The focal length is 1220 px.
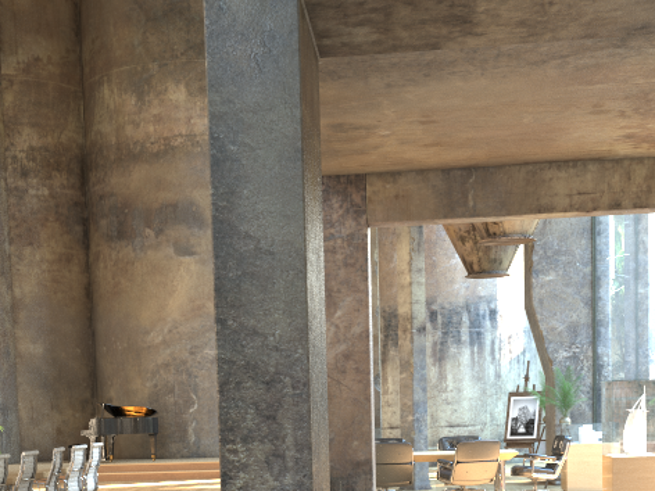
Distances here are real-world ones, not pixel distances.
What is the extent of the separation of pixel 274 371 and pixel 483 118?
607cm

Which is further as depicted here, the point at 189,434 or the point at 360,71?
the point at 189,434

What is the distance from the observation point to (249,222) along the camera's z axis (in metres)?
5.89

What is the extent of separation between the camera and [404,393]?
19480mm

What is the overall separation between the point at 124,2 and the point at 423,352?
12738 mm

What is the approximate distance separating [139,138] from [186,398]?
5.82 m

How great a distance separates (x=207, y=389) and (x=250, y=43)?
70.7 ft

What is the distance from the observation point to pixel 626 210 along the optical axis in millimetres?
13440

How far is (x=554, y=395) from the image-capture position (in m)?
19.1

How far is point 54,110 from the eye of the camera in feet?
95.4

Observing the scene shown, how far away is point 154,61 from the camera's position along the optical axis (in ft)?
91.9

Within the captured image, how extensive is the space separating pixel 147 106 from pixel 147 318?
15.1ft

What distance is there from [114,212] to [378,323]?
385 inches

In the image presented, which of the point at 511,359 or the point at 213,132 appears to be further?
the point at 511,359

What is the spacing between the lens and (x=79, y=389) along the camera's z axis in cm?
2854

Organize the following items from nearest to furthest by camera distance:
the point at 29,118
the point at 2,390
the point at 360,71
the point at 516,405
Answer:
the point at 360,71 → the point at 516,405 → the point at 2,390 → the point at 29,118

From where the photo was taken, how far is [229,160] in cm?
593

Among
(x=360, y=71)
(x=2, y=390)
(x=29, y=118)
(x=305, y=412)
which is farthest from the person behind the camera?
(x=29, y=118)

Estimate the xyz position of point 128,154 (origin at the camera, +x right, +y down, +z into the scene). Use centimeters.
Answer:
(-444, -198, 2802)

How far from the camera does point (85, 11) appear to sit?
29.5m

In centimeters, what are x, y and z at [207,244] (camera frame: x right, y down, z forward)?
(-265, -1, 2747)

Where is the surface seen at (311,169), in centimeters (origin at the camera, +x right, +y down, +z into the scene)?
(-8, -37, 634)

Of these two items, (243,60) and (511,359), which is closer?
(243,60)
